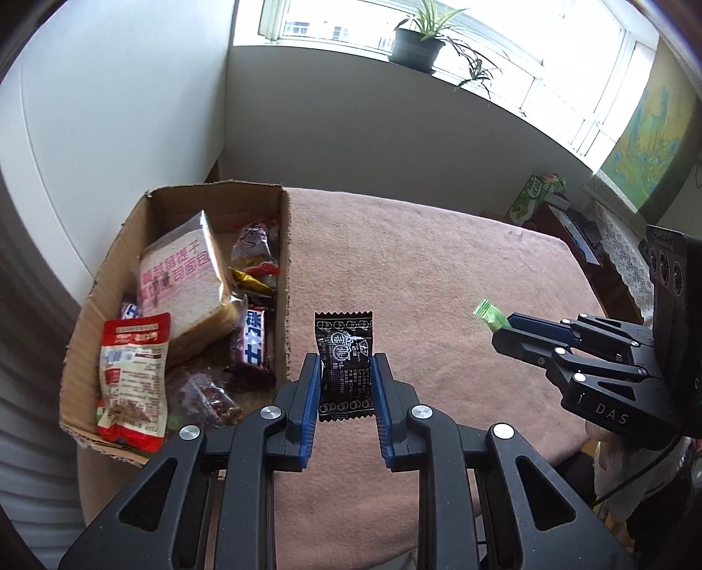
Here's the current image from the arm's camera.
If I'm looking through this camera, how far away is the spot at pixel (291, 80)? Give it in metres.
I'd say 0.537 m.

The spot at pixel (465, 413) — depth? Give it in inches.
Somewhere near 8.6 in.

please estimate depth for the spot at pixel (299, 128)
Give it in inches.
The spot at pixel (299, 128) sits about 25.9 in away.

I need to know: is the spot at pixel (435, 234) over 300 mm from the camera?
yes

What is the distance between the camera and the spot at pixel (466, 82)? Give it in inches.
17.3 in or so.

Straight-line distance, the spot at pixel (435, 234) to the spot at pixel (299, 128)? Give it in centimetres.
53.9 cm

